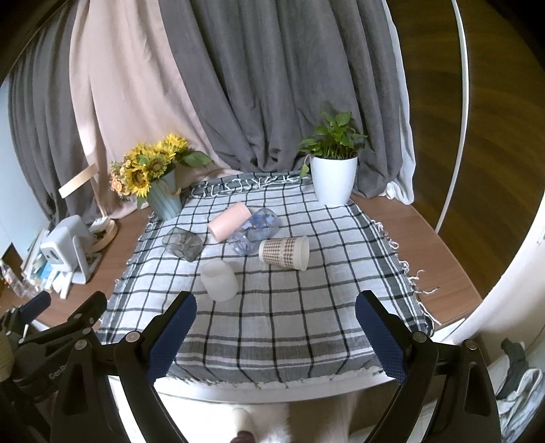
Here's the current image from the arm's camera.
Q1. Give me the depth of point (215,259).
[A] 0.490 m [B] 0.121 m [C] 0.987 m [D] 0.243 m
A1. [A] 0.490 m

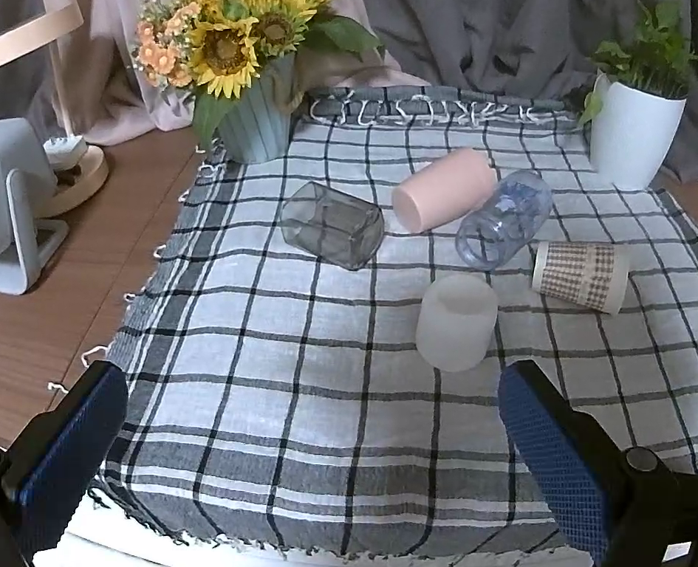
Q2. Give me the depth of point (346,236).
[A] 0.206 m [B] 0.434 m
A2. [B] 0.434 m

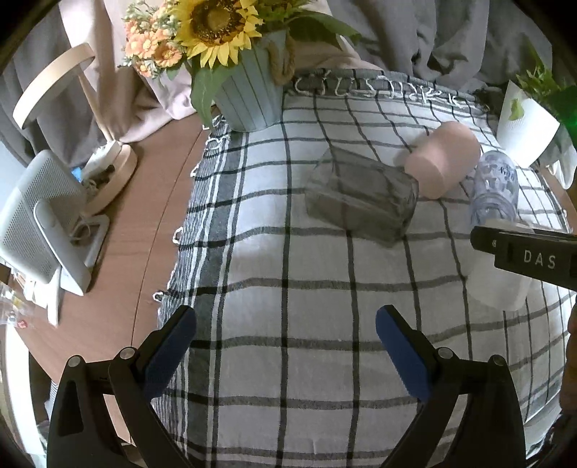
Q3. Give me the depth of point (322,228).
[A] 0.217 m [B] 0.143 m [C] 0.094 m [D] 0.330 m
A3. [A] 0.217 m

